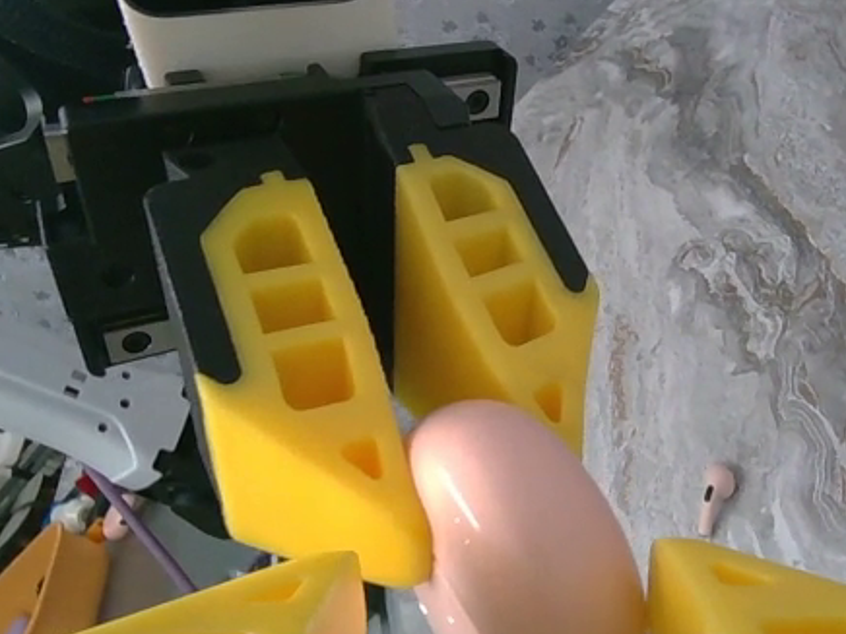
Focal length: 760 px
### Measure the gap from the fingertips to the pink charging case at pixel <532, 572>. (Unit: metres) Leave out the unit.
0.005

